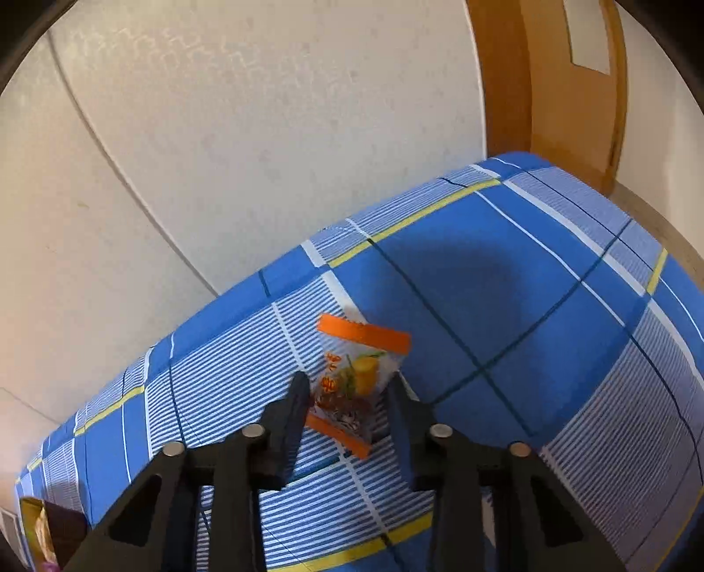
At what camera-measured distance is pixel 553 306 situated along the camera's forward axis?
120 mm

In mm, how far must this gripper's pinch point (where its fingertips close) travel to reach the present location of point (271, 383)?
46

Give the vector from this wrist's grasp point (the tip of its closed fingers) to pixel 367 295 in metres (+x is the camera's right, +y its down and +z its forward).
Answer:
(0.011, -0.044, 0.027)

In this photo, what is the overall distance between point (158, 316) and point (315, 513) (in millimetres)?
227

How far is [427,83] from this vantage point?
0.609 ft

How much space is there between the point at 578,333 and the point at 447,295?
0.08 m

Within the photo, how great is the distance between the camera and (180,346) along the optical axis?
18.1 cm

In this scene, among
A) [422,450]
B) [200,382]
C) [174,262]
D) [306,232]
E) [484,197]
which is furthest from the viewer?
[306,232]

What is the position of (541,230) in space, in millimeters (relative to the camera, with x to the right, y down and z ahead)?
(139, -55, 150)

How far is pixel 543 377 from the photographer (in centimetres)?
10.3

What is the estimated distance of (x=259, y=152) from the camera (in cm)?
17.7

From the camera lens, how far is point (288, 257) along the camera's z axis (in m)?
0.20

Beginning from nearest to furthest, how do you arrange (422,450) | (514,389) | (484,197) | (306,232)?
(422,450) → (514,389) → (484,197) → (306,232)

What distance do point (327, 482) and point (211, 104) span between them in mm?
242

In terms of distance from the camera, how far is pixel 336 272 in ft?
0.57

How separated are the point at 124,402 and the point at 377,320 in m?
0.23

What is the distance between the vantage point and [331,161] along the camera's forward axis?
0.688ft

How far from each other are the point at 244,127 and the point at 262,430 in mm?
197

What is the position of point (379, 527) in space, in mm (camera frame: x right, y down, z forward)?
(15, 95, 88)

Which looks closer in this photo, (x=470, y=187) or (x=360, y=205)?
(x=470, y=187)

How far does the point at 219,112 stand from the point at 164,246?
116 mm

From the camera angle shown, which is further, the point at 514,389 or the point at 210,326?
the point at 210,326

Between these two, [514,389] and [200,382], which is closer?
[514,389]

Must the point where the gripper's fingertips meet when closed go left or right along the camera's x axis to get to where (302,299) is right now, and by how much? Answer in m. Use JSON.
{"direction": "left", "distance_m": 0.029}

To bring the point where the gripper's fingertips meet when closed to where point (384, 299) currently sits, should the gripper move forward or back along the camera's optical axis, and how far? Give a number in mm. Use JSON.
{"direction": "forward", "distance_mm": 23}

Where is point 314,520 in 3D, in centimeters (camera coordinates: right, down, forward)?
(-1.5, 9.8, 9.6)

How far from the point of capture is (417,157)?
0.24m
